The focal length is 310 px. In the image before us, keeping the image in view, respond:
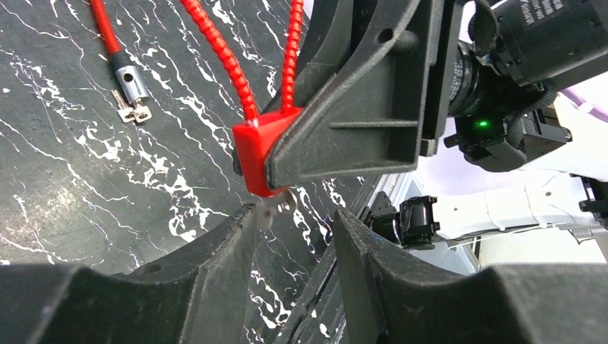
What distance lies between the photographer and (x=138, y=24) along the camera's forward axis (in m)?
0.404

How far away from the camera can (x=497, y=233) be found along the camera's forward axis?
1.523 ft

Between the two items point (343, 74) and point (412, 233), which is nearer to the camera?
point (343, 74)

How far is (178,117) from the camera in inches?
16.07

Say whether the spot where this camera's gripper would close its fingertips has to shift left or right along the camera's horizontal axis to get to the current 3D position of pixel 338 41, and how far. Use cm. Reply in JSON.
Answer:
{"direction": "right", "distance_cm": 2.4}

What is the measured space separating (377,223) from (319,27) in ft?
1.638

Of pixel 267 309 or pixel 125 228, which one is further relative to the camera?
pixel 267 309

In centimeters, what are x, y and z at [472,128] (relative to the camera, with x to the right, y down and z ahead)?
(13.5, -3.6, 23.9)

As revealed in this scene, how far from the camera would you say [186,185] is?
1.282 ft

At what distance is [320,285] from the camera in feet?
1.657

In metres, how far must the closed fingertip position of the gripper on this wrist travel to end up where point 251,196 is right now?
0.313

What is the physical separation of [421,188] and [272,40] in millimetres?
544

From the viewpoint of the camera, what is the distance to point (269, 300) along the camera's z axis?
0.428m

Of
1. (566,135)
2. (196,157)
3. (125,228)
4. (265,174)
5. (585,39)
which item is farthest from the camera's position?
(196,157)

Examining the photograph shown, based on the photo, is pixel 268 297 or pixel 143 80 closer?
pixel 143 80

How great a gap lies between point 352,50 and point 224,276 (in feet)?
0.468

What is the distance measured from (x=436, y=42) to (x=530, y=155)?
0.166m

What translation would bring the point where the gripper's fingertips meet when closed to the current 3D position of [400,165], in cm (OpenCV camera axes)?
(5.3, -2.3, 0.6)

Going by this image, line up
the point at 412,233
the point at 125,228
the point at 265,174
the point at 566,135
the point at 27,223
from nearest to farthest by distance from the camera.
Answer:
the point at 265,174, the point at 566,135, the point at 27,223, the point at 125,228, the point at 412,233

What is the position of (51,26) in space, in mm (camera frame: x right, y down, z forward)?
(-269, -162, 334)

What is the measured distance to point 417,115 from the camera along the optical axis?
0.149 metres

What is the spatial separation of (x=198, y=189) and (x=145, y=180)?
65mm

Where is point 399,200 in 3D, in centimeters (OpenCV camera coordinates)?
(24.0, 6.0, 74.0)

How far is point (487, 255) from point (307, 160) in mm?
3181

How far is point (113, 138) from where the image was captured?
34.7 centimetres

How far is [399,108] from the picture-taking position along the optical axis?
6.09 inches

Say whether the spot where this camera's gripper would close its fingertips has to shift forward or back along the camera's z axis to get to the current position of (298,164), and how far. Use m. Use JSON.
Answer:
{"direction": "back", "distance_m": 0.022}
